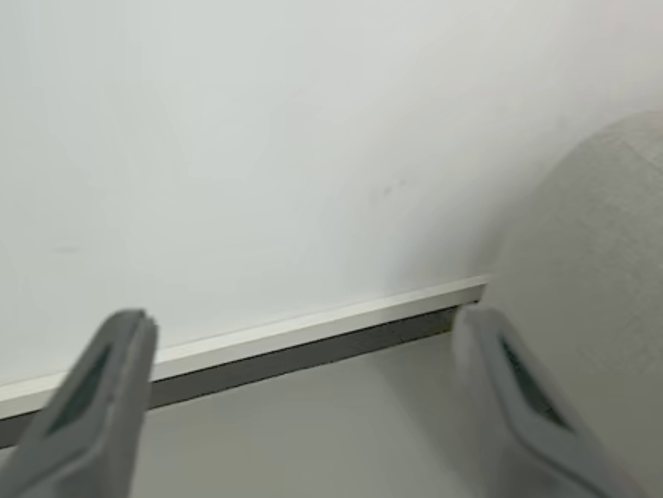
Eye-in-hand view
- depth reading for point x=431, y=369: 801 millimetres
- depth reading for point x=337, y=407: 733 millimetres
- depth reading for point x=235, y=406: 708 millimetres
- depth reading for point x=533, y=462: 79 millimetres
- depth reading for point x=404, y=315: 783 millimetres
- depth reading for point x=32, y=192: 506 millimetres
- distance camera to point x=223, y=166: 576 millimetres
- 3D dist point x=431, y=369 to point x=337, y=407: 125 millimetres
